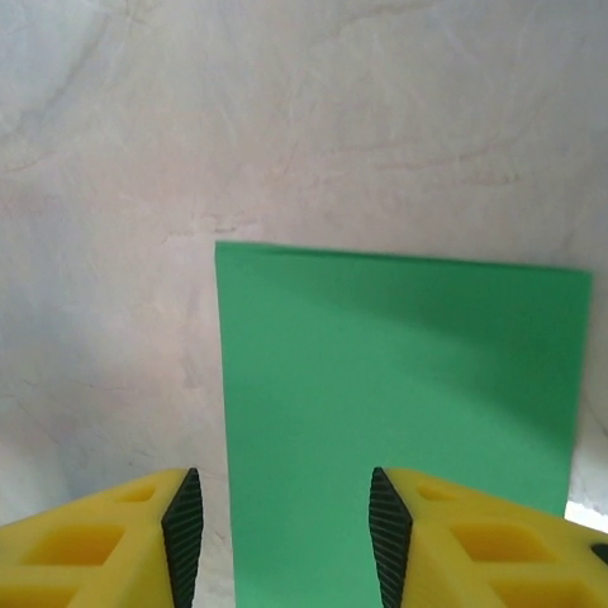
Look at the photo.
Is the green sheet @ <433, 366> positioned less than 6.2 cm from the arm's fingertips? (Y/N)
Y
